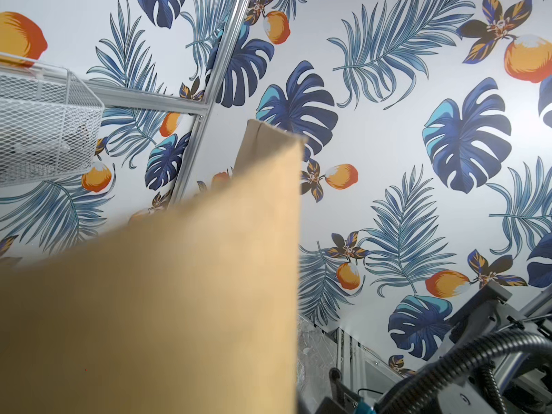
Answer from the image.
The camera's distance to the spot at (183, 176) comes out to 0.854 m.
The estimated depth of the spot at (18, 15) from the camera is 0.277 m.
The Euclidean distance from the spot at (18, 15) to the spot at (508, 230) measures 1.006 m.
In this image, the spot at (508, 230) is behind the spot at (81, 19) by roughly 0.262 m.
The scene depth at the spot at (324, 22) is 0.607 m.
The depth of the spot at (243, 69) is 0.706 m.
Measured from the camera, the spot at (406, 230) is 0.675 m away.
